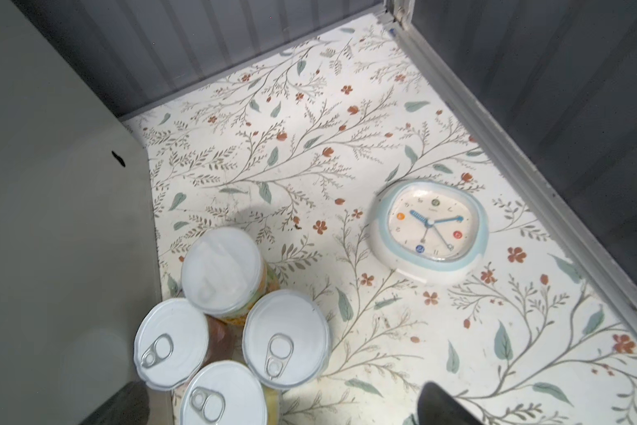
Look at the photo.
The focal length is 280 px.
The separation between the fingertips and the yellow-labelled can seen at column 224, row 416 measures 157 mm.
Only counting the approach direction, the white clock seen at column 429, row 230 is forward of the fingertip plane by 186 mm.
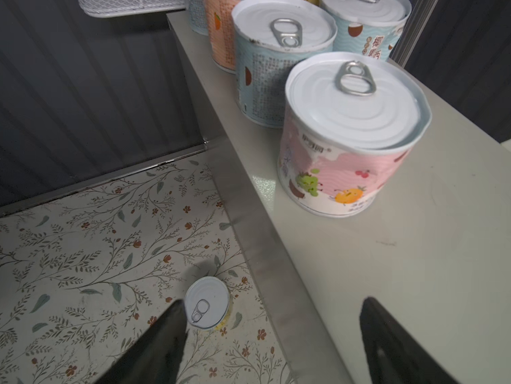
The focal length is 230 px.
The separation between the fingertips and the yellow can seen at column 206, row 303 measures 333 mm.
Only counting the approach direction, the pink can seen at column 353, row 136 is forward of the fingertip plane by 43 mm.
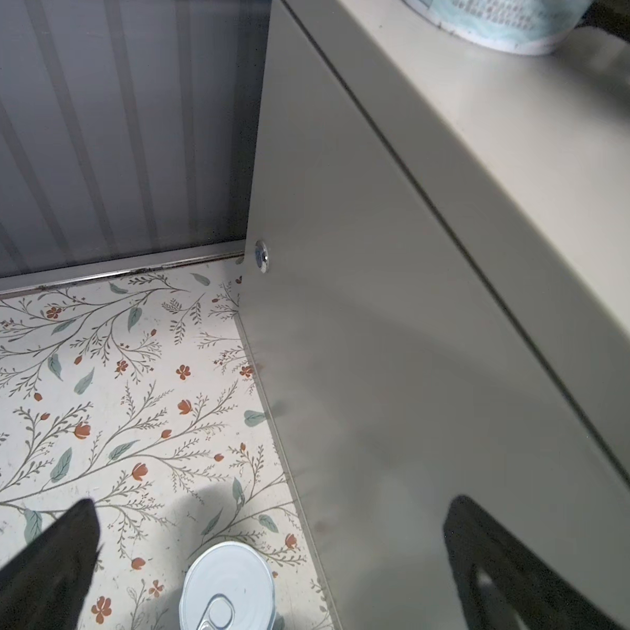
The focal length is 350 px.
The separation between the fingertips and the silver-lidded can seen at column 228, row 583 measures 239 mm.
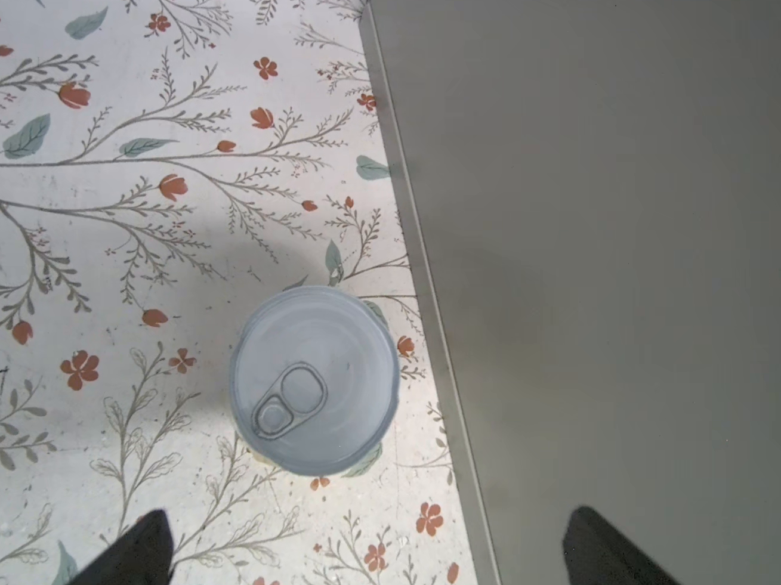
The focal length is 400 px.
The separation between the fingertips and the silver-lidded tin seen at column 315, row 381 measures 82 mm.
